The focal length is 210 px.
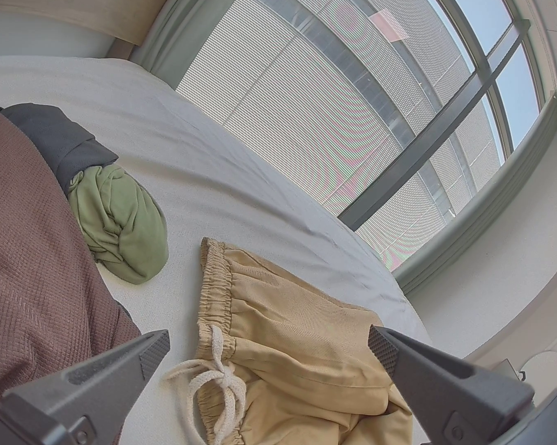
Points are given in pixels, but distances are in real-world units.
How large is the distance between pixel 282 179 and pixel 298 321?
840mm

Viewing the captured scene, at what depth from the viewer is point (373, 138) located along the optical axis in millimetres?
1267

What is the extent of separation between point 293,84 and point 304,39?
268 millimetres

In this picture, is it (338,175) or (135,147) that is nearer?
(135,147)

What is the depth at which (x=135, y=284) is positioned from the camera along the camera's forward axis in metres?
0.171

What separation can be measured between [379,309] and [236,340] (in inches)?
23.90

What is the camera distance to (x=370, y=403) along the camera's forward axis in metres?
0.174

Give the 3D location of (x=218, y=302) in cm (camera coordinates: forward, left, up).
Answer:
(18.4, 5.5, -7.4)

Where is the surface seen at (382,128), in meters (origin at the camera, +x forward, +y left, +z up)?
(1.235, -0.670, 0.604)

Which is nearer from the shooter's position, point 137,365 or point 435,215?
point 137,365

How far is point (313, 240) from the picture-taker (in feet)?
2.093

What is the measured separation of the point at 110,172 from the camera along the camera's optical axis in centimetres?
17.4

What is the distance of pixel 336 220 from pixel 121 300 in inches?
47.46

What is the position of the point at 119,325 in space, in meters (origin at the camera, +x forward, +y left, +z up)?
(0.126, 0.119, -0.078)

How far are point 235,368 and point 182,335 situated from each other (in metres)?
0.060

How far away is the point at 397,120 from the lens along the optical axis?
1240mm

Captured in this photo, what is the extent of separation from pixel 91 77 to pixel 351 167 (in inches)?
54.35

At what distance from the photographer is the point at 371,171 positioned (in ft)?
4.558

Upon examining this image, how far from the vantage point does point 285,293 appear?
0.248 m

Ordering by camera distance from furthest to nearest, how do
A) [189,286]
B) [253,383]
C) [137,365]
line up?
[189,286] > [253,383] > [137,365]

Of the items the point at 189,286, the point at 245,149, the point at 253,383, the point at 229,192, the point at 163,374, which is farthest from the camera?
the point at 245,149

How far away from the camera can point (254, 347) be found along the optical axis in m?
0.152

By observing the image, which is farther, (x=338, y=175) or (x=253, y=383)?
(x=338, y=175)
